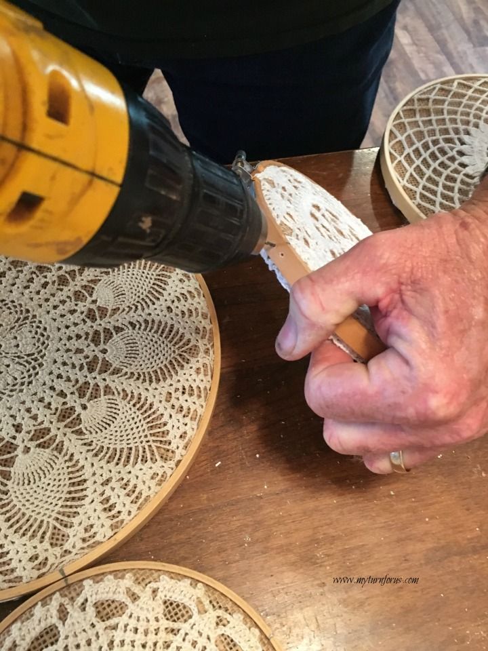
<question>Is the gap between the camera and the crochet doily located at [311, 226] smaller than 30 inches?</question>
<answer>Yep.</answer>
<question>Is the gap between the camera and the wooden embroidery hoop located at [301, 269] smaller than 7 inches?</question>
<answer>Nope.</answer>
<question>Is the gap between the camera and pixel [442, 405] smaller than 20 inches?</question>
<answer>Yep.</answer>
